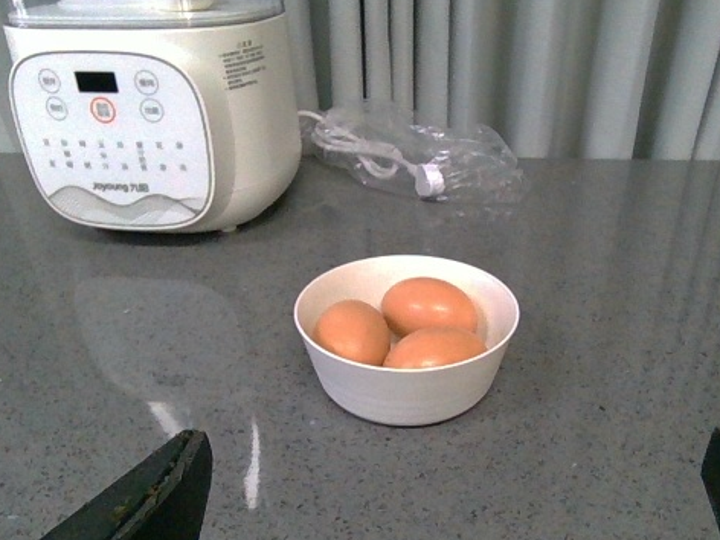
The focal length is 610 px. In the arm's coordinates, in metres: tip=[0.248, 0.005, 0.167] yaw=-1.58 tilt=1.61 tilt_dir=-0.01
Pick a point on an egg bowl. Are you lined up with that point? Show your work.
Egg bowl: at (386, 395)
Going straight down, the gripper lands: below the image
Offset right in the image ≈ -0.016 m
Offset up in the image ≈ 0.154 m
Image right, in the arm's axes = (cos(yaw), sin(yaw)) = (cos(-1.58), sin(-1.58)) = (-0.009, -1.000)
Image up, in the arm's axes = (-sin(yaw), cos(yaw)) = (1.000, -0.009)
Move = offset right * image right + offset up * image up = -0.016 * (-0.009, -1.000) + 0.154 * (1.000, -0.009) = (0.154, 0.015) m
New position = tip + move = (0.248, 0.005) + (0.154, 0.015) = (0.402, 0.020) m
Length of the move = sqrt(0.154^2 + 0.015^2) = 0.155 m
Lined up (within 0.02 m)? 0.155 >= 0.02, so no
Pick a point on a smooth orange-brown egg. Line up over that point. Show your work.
Smooth orange-brown egg: at (433, 345)
Going straight down, the gripper lands: below the image
Offset right in the image ≈ 0.006 m
Offset up in the image ≈ 0.172 m
Image right, in the arm's axes = (cos(yaw), sin(yaw)) = (cos(-1.58), sin(-1.58)) = (-0.009, -1.000)
Image up, in the arm's axes = (-sin(yaw), cos(yaw)) = (1.000, -0.009)
Move = offset right * image right + offset up * image up = 0.006 * (-0.009, -1.000) + 0.172 * (1.000, -0.009) = (0.172, -0.008) m
New position = tip + move = (0.248, 0.005) + (0.172, -0.008) = (0.420, -0.003) m
Length of the move = sqrt(0.172^2 + (-0.008)^2) = 0.172 m
Lined up already (within 0.02 m)? 0.172 >= 0.02, so no
